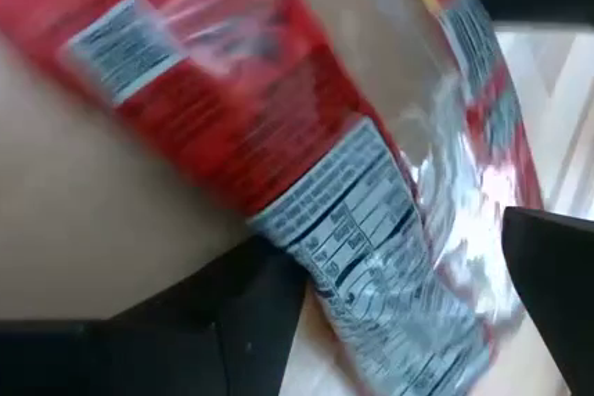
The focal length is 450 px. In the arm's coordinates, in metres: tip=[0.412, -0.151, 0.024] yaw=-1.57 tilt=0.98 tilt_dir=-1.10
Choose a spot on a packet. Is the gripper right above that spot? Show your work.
Packet: pixel (330, 135)
Going straight down, the gripper lands at: (401, 231)
Error right in the picture: about -0.025 m
Error up in the picture: about 0.022 m
Picture right, in the arm's axes = (cos(yaw), sin(yaw)) = (cos(-1.57), sin(-1.57)) = (0.001, -1.000)
Picture up, in the arm's axes = (-sin(yaw), cos(yaw)) = (1.000, 0.001)
Move = error right * picture right + error up * picture up = -0.025 * (0.001, -1.000) + 0.022 * (1.000, 0.001) = (0.022, 0.025) m
Target = tip + move = (0.412, -0.151) + (0.022, 0.025) = (0.434, -0.126) m
Length of the move = sqrt(0.022^2 + 0.025^2) = 0.033 m
Lined up (within 0.02 m)? 0.033 >= 0.02, so no
